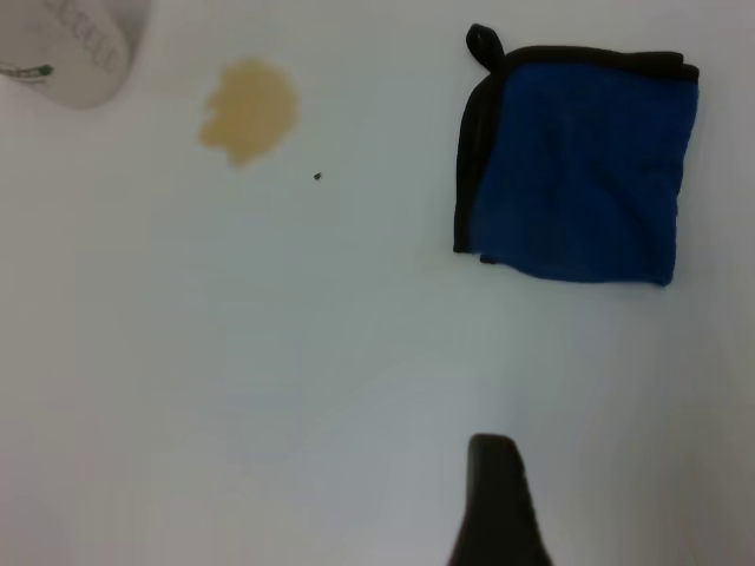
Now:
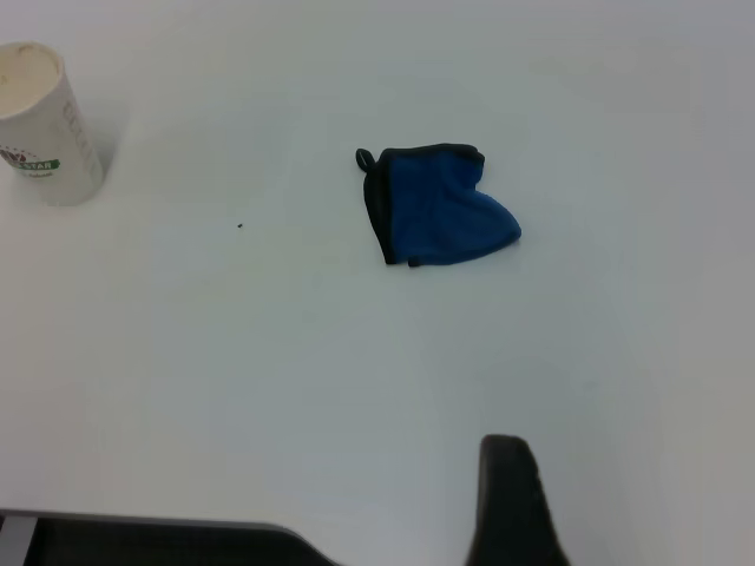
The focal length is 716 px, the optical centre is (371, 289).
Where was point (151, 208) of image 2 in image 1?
[196, 127]
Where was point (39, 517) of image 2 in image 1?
out of view
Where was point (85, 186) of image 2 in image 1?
[100, 86]
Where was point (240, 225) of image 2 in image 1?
[322, 177]
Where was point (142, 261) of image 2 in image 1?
[180, 219]
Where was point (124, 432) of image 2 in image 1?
[151, 484]
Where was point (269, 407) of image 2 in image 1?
[343, 485]
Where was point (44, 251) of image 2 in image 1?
[49, 183]
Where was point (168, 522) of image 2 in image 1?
out of view
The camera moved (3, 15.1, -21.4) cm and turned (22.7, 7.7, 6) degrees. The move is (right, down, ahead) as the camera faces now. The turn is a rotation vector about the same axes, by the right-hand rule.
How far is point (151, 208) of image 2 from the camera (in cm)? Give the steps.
Match in image 1: (196, 127)
Lens distortion: small
Without the rotation = (196, 127) rotated by (-22.7, -7.7, -6) degrees = (89, 439)
Shift in y = 439 − 208 = 231 px
Pixels from centre = 439 − 289 = 150 px
Depth = (focal length × move down − pixels from centre × move ahead) ÷ shift = (716 × 15.1 − 150 × (-21.4)) ÷ 231 = (10811.6 − (-3210)) ÷ 231 = 14021.6 ÷ 231 = 60.7 cm
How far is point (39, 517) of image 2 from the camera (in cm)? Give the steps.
Match in image 1: out of view, so can't triangulate
Depth by eye ≈ 47.6 cm
